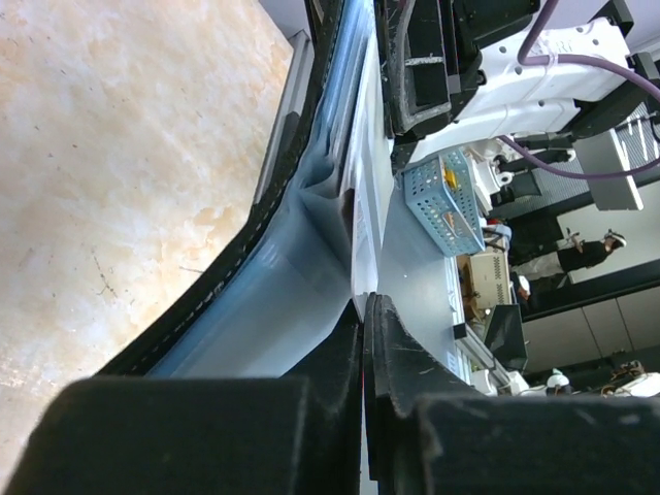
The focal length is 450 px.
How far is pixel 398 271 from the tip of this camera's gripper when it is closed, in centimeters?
55.1

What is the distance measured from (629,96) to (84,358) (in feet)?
1.654

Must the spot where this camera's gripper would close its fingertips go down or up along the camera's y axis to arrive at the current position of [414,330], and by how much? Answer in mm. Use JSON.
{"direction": "down", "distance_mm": 107}

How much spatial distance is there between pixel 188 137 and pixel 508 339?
294.8cm

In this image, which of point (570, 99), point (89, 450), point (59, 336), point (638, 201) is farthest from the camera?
point (638, 201)

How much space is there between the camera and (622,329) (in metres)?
3.963

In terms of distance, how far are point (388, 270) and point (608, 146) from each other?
606 millimetres

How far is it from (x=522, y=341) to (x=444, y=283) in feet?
8.049

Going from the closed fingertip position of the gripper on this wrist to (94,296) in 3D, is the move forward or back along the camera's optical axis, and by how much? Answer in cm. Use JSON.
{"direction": "forward", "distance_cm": 13.3}

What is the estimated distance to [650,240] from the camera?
3.904 metres

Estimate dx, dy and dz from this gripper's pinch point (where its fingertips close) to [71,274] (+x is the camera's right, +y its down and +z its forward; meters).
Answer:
(-0.165, -0.003, 0.127)

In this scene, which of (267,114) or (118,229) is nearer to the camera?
(118,229)

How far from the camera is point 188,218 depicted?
0.369 m

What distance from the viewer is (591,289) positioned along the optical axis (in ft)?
13.069

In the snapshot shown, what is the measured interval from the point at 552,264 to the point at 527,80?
430.2cm

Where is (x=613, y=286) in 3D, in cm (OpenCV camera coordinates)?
(263.3, 36.1, 389.7)

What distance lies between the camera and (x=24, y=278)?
0.253m

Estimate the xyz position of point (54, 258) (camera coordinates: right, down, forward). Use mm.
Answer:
(-158, 6, 270)

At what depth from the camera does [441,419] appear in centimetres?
3.4

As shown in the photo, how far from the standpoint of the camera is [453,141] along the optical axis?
1.480ft

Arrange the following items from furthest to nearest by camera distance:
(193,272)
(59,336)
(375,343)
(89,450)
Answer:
(193,272)
(59,336)
(375,343)
(89,450)

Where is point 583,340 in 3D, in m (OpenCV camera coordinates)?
(2.476, 0.915, 4.128)

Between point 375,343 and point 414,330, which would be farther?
point 414,330

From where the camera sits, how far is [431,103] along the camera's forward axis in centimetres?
21.0

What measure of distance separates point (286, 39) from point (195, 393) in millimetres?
688

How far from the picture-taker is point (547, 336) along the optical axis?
13.845ft

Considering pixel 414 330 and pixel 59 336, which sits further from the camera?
pixel 414 330
